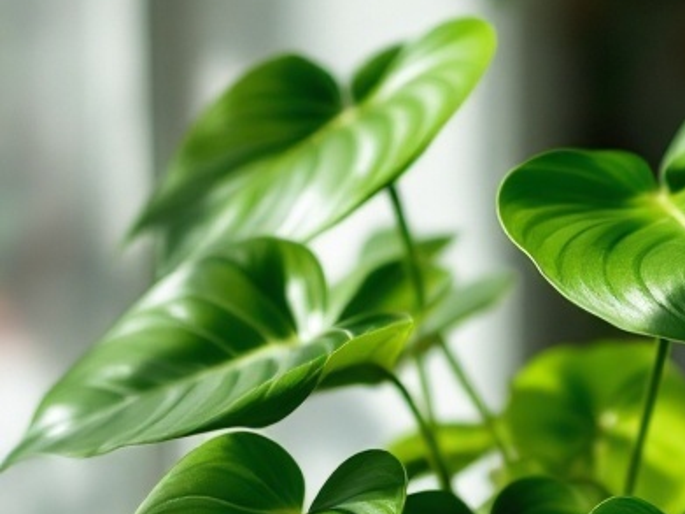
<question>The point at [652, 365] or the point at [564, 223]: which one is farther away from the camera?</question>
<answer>point at [652, 365]</answer>
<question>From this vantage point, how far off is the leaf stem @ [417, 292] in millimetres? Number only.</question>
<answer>818</answer>
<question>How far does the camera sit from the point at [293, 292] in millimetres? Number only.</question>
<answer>803</answer>
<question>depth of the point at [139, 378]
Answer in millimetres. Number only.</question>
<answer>783</answer>
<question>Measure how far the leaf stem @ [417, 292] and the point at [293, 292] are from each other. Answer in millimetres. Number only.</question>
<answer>38</answer>
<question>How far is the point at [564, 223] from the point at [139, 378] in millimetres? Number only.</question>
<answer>135</answer>
